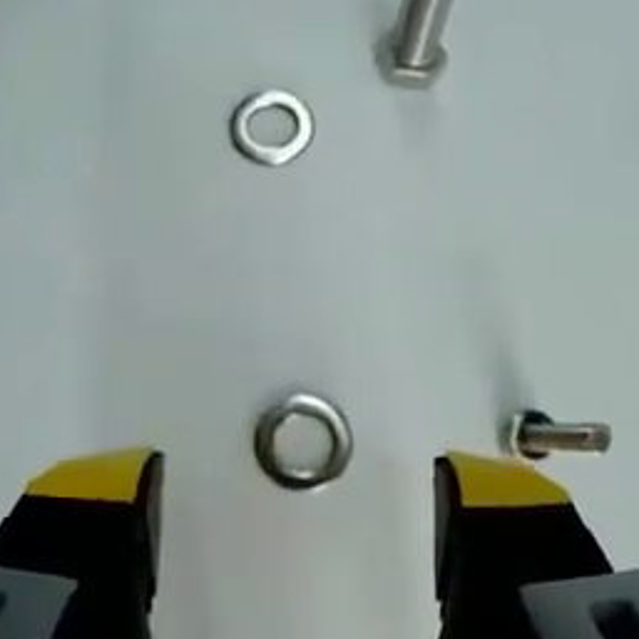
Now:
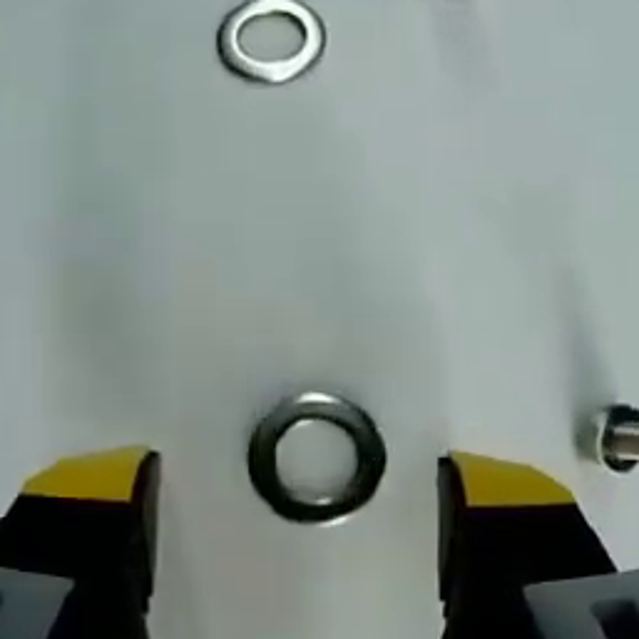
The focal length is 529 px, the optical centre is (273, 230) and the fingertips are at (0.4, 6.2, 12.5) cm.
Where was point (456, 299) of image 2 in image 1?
[407, 330]
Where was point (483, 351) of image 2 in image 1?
[427, 369]
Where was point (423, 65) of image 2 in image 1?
[390, 148]
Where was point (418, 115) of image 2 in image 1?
[384, 188]
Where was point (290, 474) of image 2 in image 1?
[282, 454]
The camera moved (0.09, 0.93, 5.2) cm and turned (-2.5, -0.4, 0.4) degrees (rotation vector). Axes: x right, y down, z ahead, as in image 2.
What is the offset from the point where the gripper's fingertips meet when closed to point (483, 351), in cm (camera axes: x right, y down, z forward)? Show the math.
Match in image 1: (427, 369)
Lens distortion: too large to triangulate
Depth by eye ≈ 13.1 cm
Right of the camera ≈ 5.6 cm
Down from the camera ≈ 3.2 cm
Offset = (right, down, depth) - fingertips = (5.6, 3.2, 13.1) - (0.4, 6.2, 12.5) = (5.2, -3.0, 0.6) cm
If I closed now, would that point be between the fingertips? no
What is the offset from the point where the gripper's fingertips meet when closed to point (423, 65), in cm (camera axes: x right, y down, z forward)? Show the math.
Match in image 1: (390, 148)
Lens distortion: too large to triangulate
Depth by eye ≈ 15.9 cm
Right of the camera ≈ 4.8 cm
Down from the camera ≈ -5.3 cm
Offset = (right, down, depth) - fingertips = (4.8, -5.3, 15.9) - (0.4, 6.2, 12.5) = (4.4, -11.5, 3.4) cm
If I closed now, would that point be between the fingertips? no
